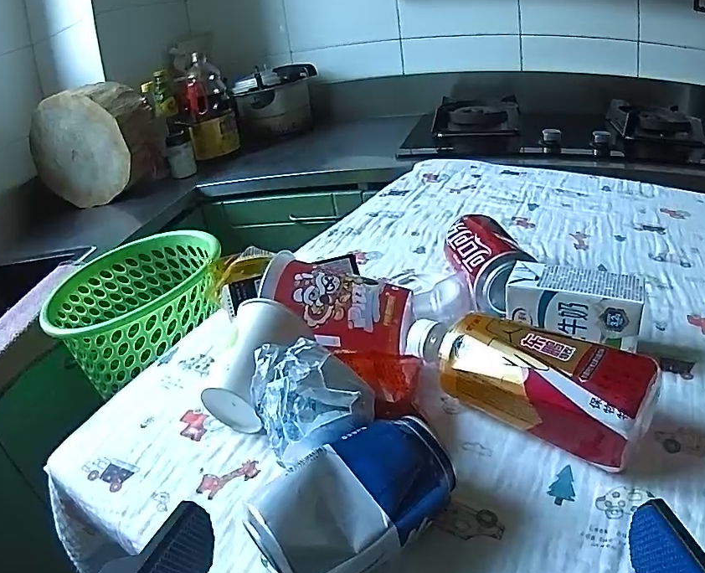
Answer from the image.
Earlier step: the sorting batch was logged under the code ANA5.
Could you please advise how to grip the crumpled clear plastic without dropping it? Pinch a bunched fold firmly.
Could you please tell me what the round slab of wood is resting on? The dark kitchen countertop.
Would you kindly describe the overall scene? This is a kitchen with a pile of used packaging and drink containers on a printed cloth. Behind it are a dark countertop, a gas stove and a white tiled wall. Two blue-and-black gripper tips show at the bottom edge.
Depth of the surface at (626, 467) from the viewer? 280 mm.
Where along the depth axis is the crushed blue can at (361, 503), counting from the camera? It's about 245 mm away.
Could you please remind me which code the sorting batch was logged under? The sorting batch was logged under the code ANA5.
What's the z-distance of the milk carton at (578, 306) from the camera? Roughly 356 mm.
